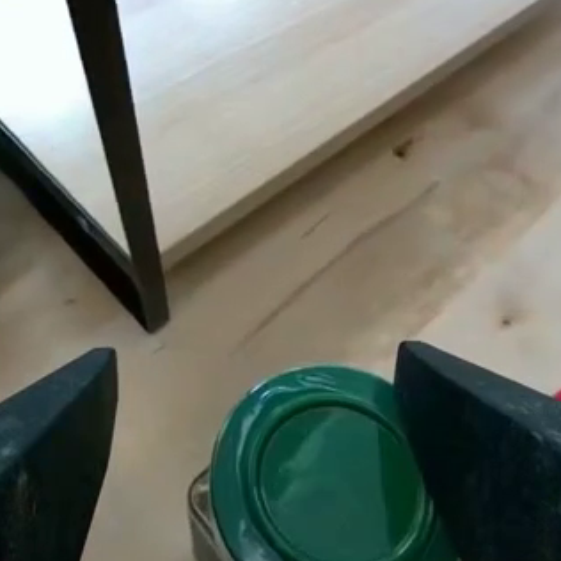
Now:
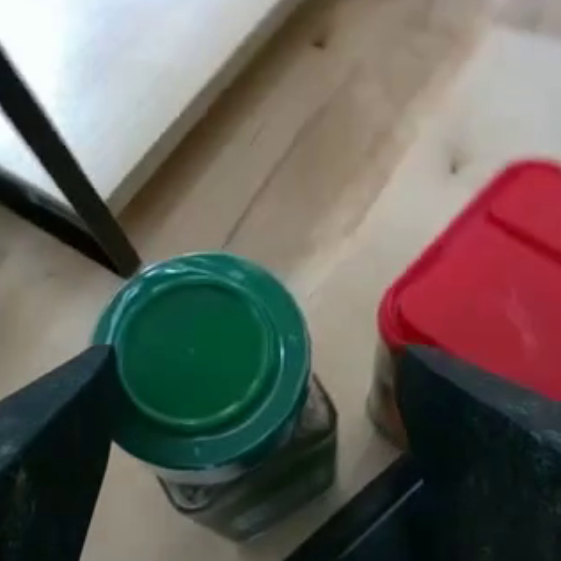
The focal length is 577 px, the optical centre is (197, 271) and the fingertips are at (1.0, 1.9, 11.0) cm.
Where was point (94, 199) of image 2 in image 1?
[153, 250]
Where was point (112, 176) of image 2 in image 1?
[175, 230]
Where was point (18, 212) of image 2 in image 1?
[55, 226]
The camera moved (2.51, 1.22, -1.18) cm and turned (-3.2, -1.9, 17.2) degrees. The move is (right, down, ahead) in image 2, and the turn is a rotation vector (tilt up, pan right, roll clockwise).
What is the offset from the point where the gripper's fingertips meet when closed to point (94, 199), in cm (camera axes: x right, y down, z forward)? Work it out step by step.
In image 1: (153, 250)
Lens distortion: small
With the camera's turn undone = (153, 250) rotated by (3.2, 1.9, -17.2) degrees = (163, 229)
Disparity in x = 163 - 94 = 69 px
Pixels from centre = 163 - 197 = -34 px
Depth = (focal length · move right - pixels from centre · move ahead) / disparity = (577 · 2.51 - (-34) · (-1.18)) / 69 = (1448.27 - 40.12) / 69 = 1408.15 / 69 = 20.4 cm
Right of the camera = (x - centre x) · depth / focal length = (94 - 197) · 20.4 / 577 = -3.6 cm
Down from the camera = (y - centre y) · depth / focal length = (199 - 271) · 20.4 / 577 = -2.5 cm
Offset = (right, down, depth) - fingertips = (-3.6, -2.5, 20.4) - (1.0, 1.9, 11.0) = (-4.6, -4.4, 9.4) cm
Between the fingers? no
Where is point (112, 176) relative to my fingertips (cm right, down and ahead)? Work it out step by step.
In image 1: (175, 230)
Lens distortion: small
With the camera's turn undone = (175, 230) rotated by (3.2, 1.9, -17.2) degrees = (178, 204)
Disparity in x = 178 - 112 = 66 px
Pixels from centre = 178 - 197 = -19 px
Depth = (focal length · move right - pixels from centre · move ahead) / disparity = (577 · 2.51 - (-19) · (-1.18)) / 66 = (1448.27 - 22.42) / 66 = 1425.85 / 66 = 21.6 cm
Right of the camera = (x - centre x) · depth / focal length = (112 - 197) · 21.6 / 577 = -3.2 cm
Down from the camera = (y - centre y) · depth / focal length = (176 - 271) · 21.6 / 577 = -3.6 cm
Offset = (right, down, depth) - fingertips = (-3.2, -3.6, 21.6) - (1.0, 1.9, 11.0) = (-4.2, -5.5, 10.6) cm
Between the fingers? no
